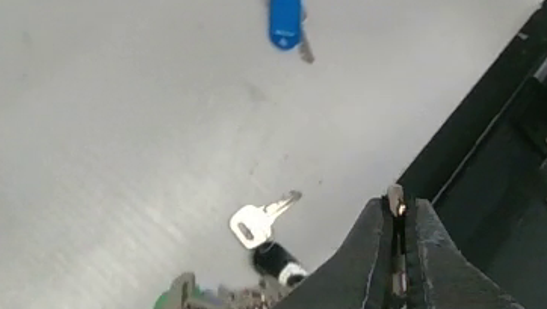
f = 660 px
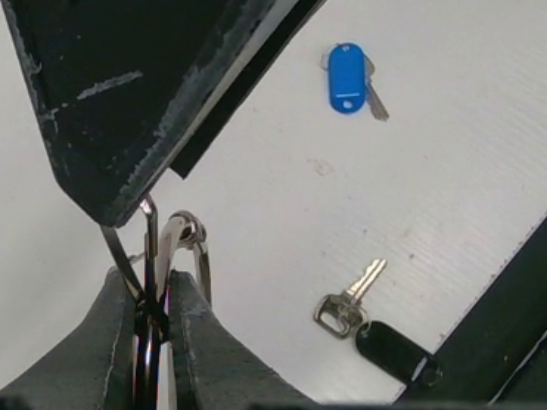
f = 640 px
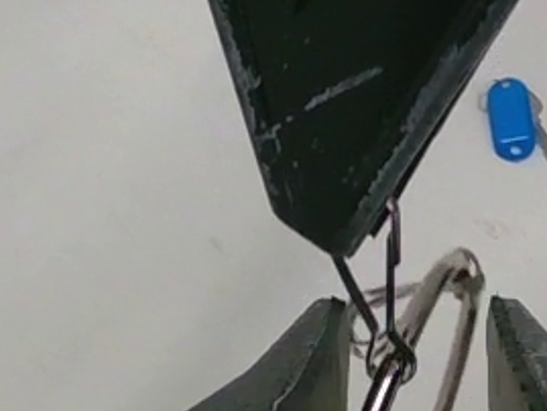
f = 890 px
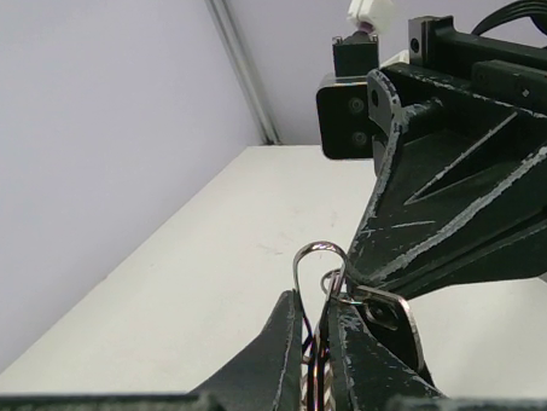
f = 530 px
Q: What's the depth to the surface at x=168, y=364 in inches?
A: Roughly 24.4 inches
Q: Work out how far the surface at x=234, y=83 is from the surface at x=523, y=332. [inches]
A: Roughly 27.1 inches
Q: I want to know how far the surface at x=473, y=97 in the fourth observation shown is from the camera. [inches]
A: Roughly 7.1 inches
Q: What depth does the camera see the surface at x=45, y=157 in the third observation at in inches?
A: Roughly 20.2 inches
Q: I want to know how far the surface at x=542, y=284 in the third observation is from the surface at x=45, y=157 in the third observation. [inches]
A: Roughly 11.0 inches
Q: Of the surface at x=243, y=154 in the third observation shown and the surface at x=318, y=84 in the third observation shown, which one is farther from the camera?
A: The surface at x=243, y=154 in the third observation shown
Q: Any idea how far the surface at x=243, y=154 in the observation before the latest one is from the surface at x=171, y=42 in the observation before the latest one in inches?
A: Roughly 3.8 inches
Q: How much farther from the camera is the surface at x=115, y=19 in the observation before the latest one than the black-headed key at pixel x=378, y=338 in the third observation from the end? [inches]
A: 7.6 inches
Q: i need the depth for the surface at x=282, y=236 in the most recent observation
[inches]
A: Roughly 29.7 inches
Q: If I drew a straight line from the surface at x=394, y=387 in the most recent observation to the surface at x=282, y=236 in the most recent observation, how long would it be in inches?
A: Roughly 26.6 inches
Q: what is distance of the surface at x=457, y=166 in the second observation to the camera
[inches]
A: Roughly 15.8 inches
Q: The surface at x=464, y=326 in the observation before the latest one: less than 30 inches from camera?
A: Yes
